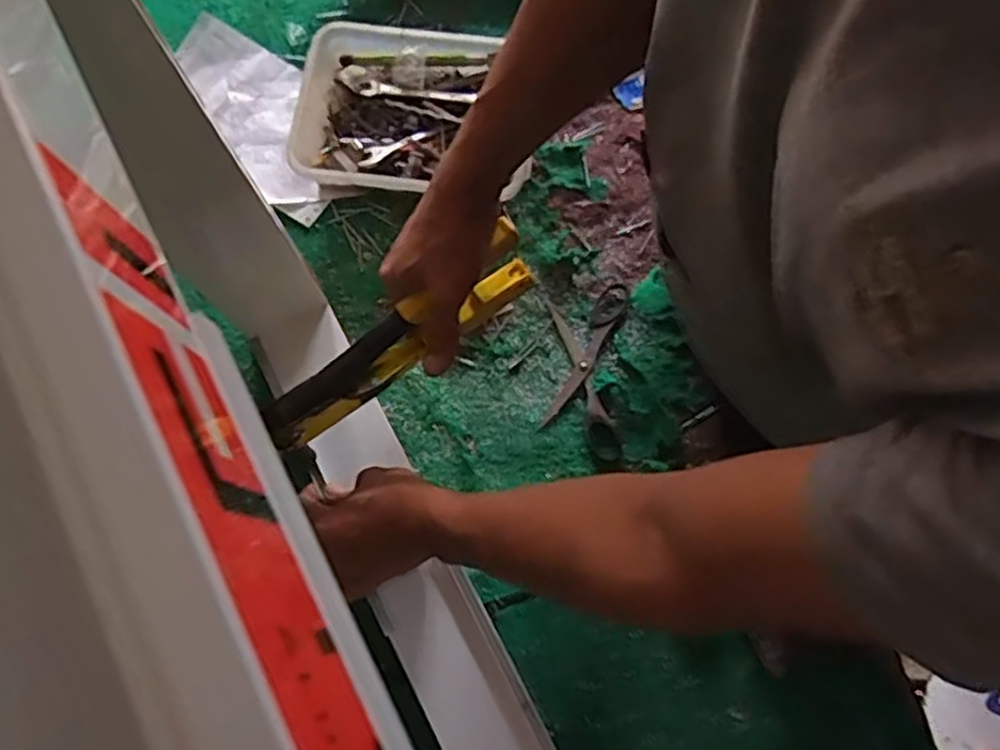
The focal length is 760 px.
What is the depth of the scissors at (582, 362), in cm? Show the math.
Edge pixels: (614, 283), (605, 463)
Physical size across the view ≈ 16.4 cm
Size in pixels = √((614 − 605)² + (463 − 283)²) = 180 px
Distance from the camera = focal length × physical size / size in pixels = 760 × 16.4 / 180 = 69.2 cm
